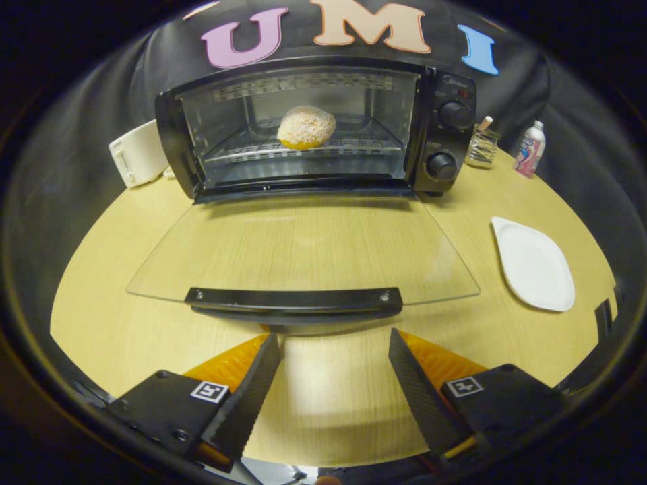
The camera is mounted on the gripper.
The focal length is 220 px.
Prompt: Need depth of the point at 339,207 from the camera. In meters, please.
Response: The point at 339,207 sits about 0.274 m away.

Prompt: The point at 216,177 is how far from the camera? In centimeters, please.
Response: I'd say 25.0 cm.

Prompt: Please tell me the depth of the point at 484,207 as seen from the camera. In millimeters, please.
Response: Roughly 274 mm from the viewpoint.

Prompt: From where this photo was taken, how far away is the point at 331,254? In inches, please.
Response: Depth: 8.5 in.

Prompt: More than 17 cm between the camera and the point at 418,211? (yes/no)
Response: yes

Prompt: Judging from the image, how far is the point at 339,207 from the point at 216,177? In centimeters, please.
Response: About 16.6 cm, straight-line.

